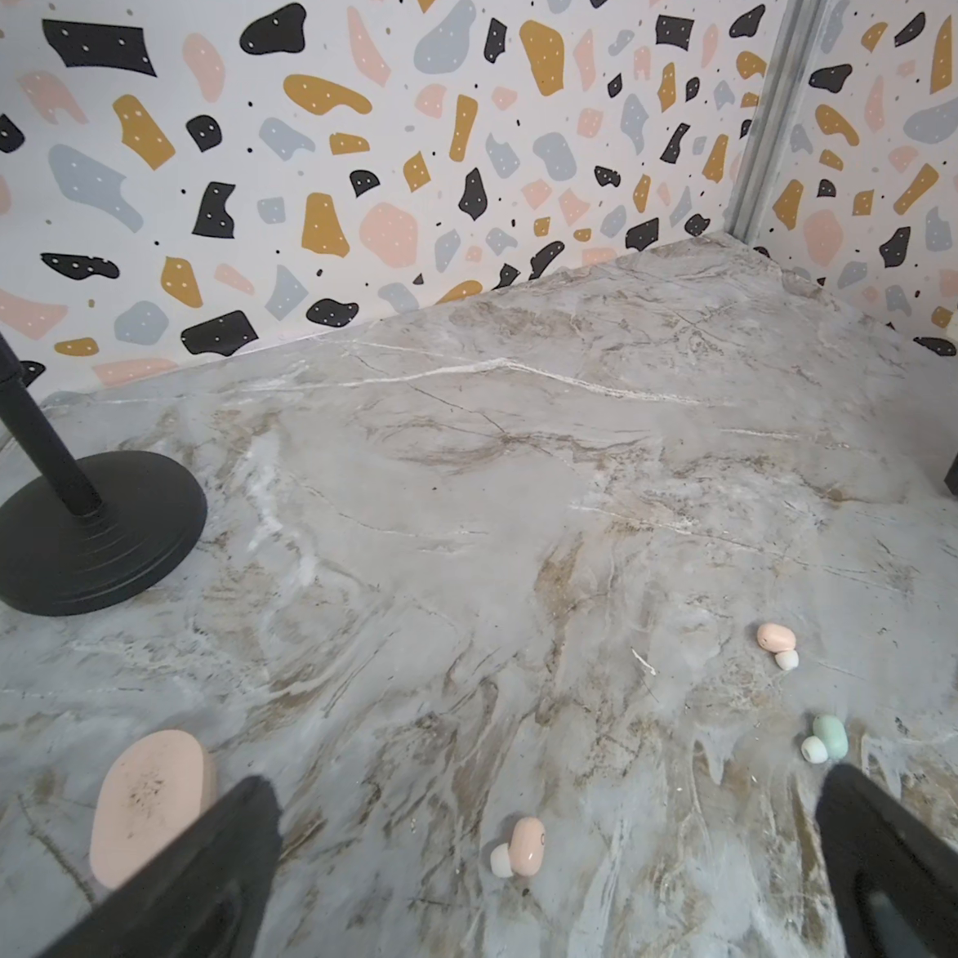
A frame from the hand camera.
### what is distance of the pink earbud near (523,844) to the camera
I'd say 24.5cm.

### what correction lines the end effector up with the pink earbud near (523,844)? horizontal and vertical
0.7cm to the left and 15.3cm down, then it's aligned.

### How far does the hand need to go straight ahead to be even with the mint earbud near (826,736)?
Estimated 14.1cm.

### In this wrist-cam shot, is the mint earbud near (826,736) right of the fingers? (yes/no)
Yes

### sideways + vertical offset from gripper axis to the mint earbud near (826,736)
The alignment correction needed for the mint earbud near (826,736) in gripper coordinates is 15.0cm to the right and 14.6cm down.

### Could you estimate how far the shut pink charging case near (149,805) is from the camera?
I'd say 22.9cm.

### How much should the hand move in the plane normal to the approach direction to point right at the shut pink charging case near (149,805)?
Aligning the claw with the shut pink charging case near (149,805) in the tool frame takes 16.4cm to the left and 12.4cm down.

